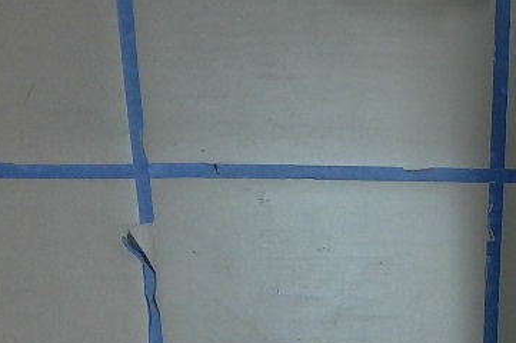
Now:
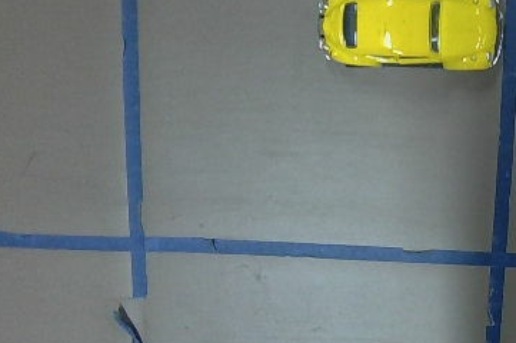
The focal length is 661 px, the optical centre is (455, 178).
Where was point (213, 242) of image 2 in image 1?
[215, 167]
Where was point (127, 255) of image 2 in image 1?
[132, 182]
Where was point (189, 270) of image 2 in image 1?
[194, 196]
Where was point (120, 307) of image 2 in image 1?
[128, 234]
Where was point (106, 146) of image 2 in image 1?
[104, 74]
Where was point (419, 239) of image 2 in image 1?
[418, 158]
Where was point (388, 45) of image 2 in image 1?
out of view
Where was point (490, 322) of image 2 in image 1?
[491, 237]
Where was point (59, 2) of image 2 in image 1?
out of view
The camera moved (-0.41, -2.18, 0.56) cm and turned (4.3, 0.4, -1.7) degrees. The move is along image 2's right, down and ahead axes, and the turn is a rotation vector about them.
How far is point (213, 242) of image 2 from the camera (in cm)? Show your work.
In image 1: (215, 167)
Lens distortion: small
With the camera's turn undone = (215, 167) rotated by (-4.3, -0.4, 1.7) degrees = (209, 209)
Disparity in y = 209 - 242 = -33 px
Pixels from centre = 209 - 178 = 31 px
Depth = (focal length · move down - pixels from centre · move ahead) / disparity = (661 · (-2.18) - 31 · 0.56) / (-33) = (-1440.98 - 17.36) / (-33) = -1458.34 / (-33) = 44.2 cm
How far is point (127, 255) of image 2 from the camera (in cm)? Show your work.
In image 1: (132, 182)
Lens distortion: small
With the camera's turn undone = (132, 182) rotated by (-4.3, -0.4, 1.7) degrees = (125, 222)
Disparity in y = 222 - 255 = -33 px
Pixels from centre = 222 - 178 = 44 px
Depth = (focal length · move down - pixels from centre · move ahead) / disparity = (661 · (-2.18) - 44 · 0.56) / (-33) = (-1440.98 - 24.64) / (-33) = -1465.62 / (-33) = 44.4 cm
